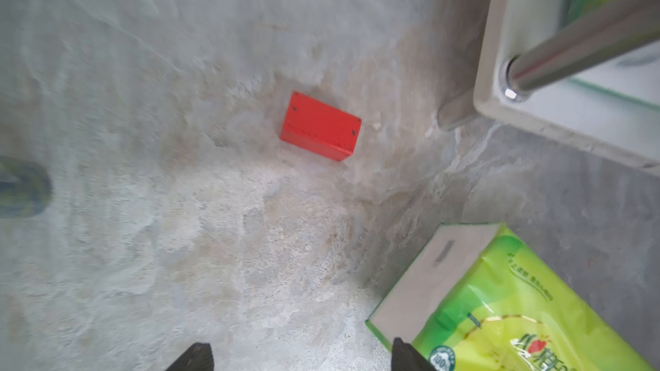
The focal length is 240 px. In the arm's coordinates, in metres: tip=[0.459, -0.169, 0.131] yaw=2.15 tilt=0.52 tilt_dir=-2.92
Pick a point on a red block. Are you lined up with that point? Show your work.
Red block: at (321, 125)
Going straight down, the gripper lands at: (279, 278)
Offset right in the picture ≈ 0.029 m
Offset up in the picture ≈ 0.112 m
Picture right, in the arm's axes = (cos(yaw), sin(yaw)) = (cos(2.15), sin(2.15)) = (-0.547, 0.837)
Picture up, in the arm's axes = (-sin(yaw), cos(yaw)) = (-0.837, -0.547)
Move = offset right × picture right + offset up × picture up = 0.029 × (-0.547, 0.837) + 0.112 × (-0.837, -0.547) = (-0.110, -0.037) m
Goal = tip + move = (0.459, -0.169) + (-0.110, -0.037) = (0.349, -0.206) m
Distance to move = √((-0.110)² + (-0.037)²) = 0.116 m
Lined up (within 0.02 m)? 0.116 ≥ 0.02, so no
